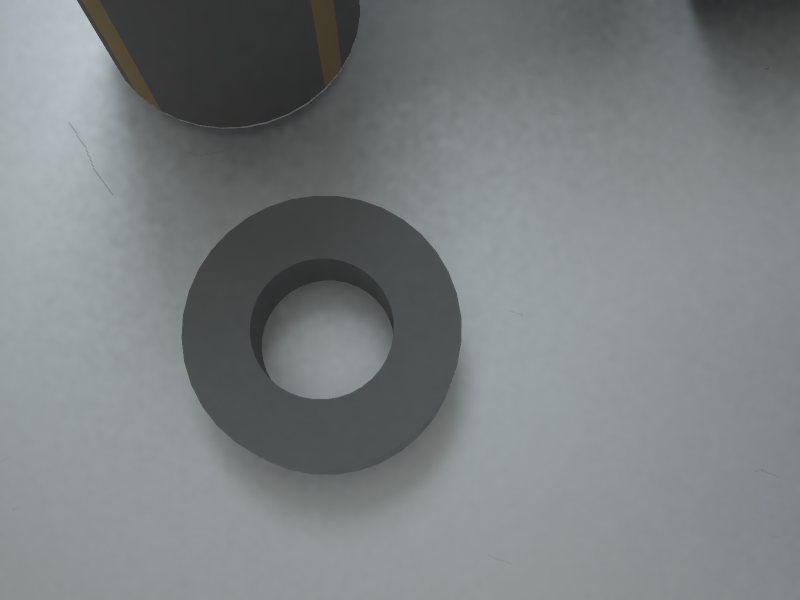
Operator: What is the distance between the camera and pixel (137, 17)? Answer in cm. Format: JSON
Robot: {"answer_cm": 18.9}
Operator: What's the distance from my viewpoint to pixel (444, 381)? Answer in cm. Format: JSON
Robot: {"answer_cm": 20.7}
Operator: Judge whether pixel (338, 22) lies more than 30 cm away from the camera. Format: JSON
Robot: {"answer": false}
